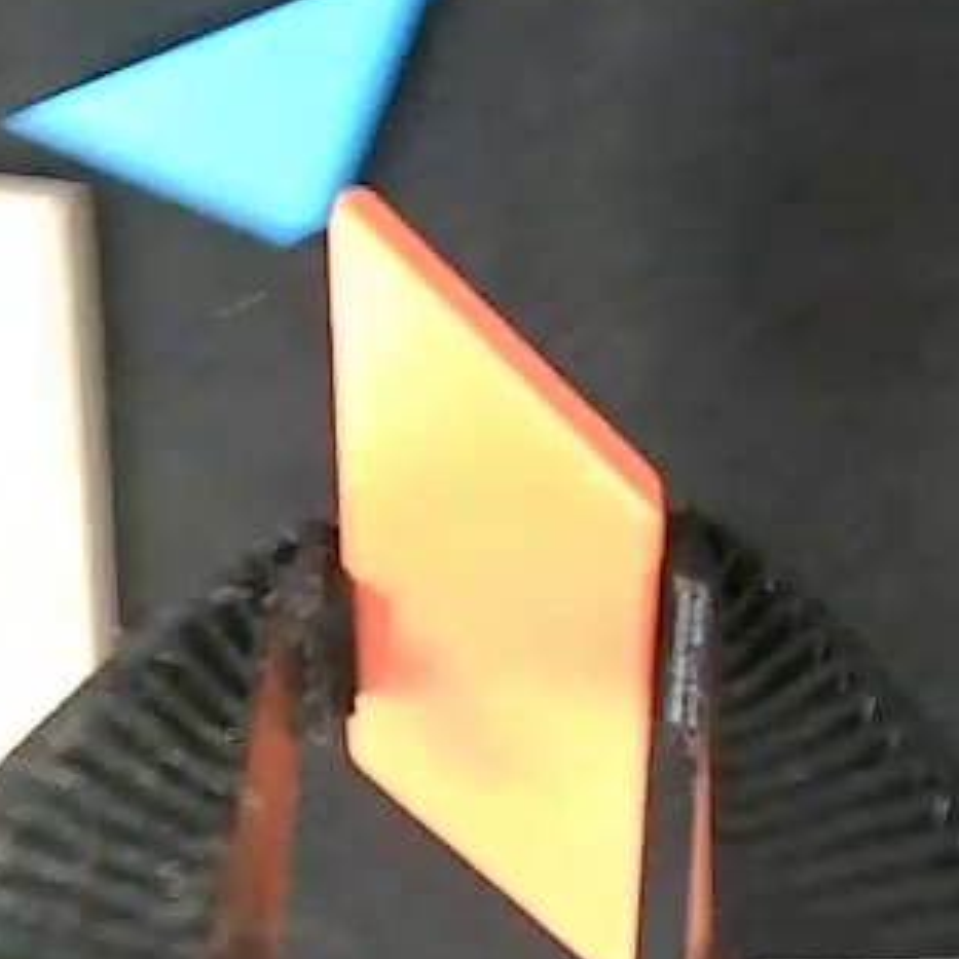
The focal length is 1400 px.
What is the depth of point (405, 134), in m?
0.161
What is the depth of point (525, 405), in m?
0.120
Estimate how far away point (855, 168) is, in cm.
16.0
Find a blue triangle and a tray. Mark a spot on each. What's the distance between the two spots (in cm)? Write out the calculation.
Blue triangle: at (242, 103), depth: about 15.4 cm
Tray: at (81, 405), depth: about 17.4 cm
Difference in the image plane: about 4.1 cm
Depth difference = 17.4 - 15.4 = 2.0 cm
Straight-line distance = sqrt(difference in the image plane^2 + depth difference^2) = sqrt(4.1^2 + 2.0^2) = 4.6 cm
